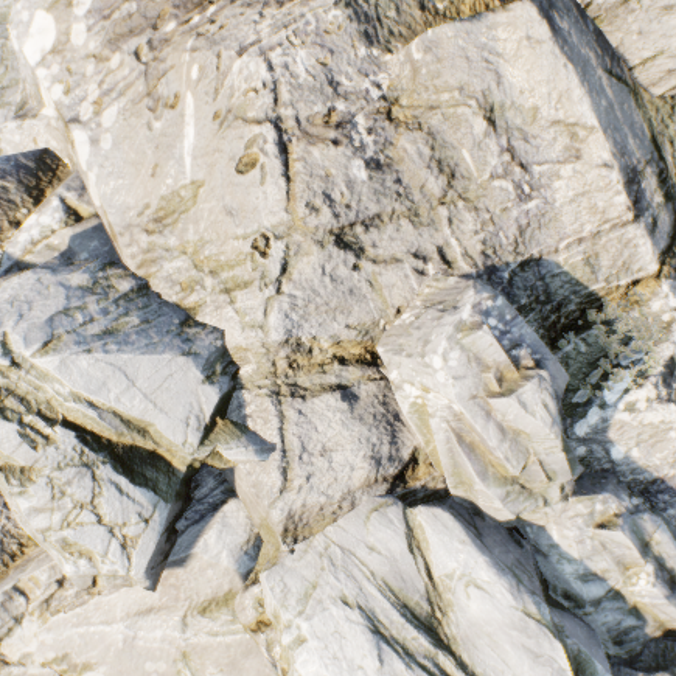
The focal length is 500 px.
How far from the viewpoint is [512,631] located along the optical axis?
8117mm

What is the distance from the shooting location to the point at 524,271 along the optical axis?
9700 millimetres

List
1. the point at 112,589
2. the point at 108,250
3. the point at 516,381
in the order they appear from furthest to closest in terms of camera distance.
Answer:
the point at 108,250 → the point at 112,589 → the point at 516,381

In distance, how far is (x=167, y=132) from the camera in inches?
367

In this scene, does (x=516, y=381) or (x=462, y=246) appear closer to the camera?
(x=516, y=381)

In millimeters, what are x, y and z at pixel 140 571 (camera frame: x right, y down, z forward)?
(-3435, 4057, 8160)

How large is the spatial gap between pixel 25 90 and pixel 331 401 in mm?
9589

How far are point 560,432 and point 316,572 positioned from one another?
15.7 ft

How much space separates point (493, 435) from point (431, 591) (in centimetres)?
301

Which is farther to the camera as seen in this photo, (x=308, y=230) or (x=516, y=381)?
(x=308, y=230)

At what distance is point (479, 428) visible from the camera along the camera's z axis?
26.5 feet

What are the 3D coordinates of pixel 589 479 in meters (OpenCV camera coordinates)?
(4.64, 2.67, 9.56)

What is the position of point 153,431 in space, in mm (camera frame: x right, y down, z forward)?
(-3270, 1655, 8423)

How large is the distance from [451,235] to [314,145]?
2.96 metres

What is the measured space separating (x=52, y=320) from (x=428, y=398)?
6.57 m

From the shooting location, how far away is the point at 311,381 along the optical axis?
9.03 metres

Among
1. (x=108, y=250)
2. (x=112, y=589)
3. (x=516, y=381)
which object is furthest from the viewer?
(x=108, y=250)

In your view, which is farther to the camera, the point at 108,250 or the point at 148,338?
the point at 108,250

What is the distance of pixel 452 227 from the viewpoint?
9435mm

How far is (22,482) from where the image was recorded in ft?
25.9

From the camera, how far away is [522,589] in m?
8.30

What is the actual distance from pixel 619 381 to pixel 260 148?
25.4ft

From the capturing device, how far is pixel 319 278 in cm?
898
